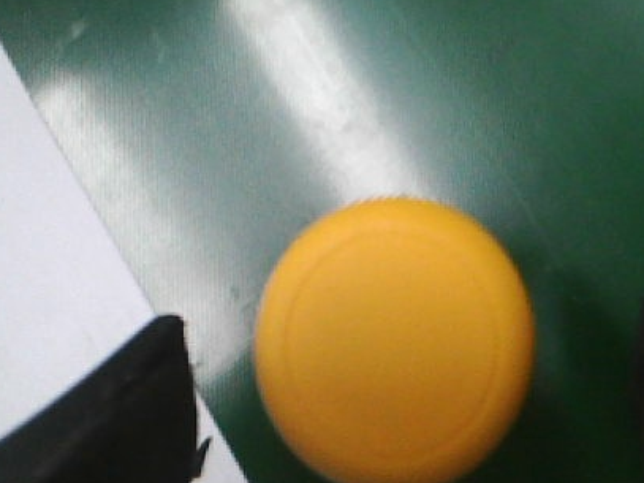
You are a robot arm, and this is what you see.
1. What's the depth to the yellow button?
9.2 cm.
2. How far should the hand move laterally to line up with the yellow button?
0.4 cm left.
